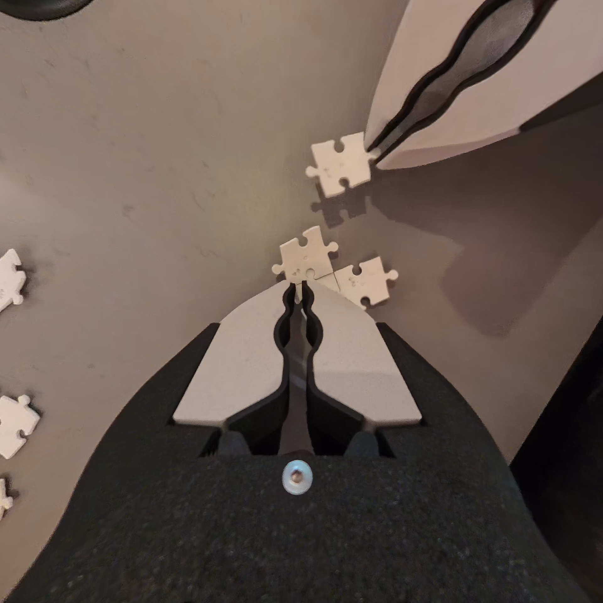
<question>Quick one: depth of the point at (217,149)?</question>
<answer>That's 0.153 meters.</answer>
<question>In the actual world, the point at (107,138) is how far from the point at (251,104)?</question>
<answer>0.089 meters or so.</answer>
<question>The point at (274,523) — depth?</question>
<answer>It's about 0.043 meters away.</answer>
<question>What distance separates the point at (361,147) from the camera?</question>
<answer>It's 0.131 meters away.</answer>
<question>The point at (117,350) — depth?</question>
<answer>0.149 meters from the camera.</answer>
